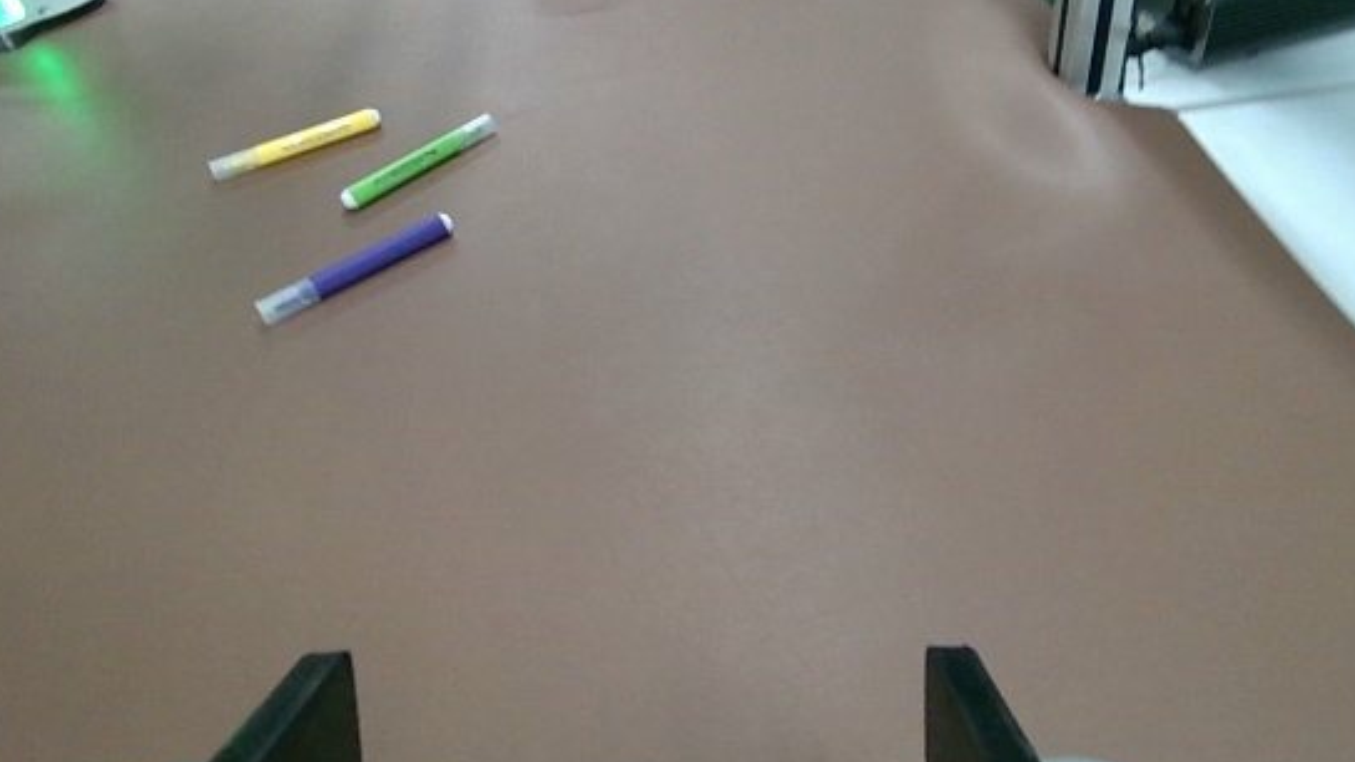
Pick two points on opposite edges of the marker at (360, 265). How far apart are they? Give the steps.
Actual size ≈ 13.1 cm
Endpoints: (259, 315), (452, 222)
Size in pixels = √((452 - 259)² + (315 - 222)²) = 214 px
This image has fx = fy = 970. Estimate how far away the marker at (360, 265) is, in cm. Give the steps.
Distance from the camera = focal length · actual size / size in pixels = 970 · 13.1 / 214 = 59.4 cm
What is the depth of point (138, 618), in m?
0.429
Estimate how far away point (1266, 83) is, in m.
0.689
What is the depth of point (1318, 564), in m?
0.387
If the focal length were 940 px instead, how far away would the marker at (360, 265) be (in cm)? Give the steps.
Distance from the camera = focal length · actual size / size in pixels = 940 · 13.1 / 214 = 57.5 cm
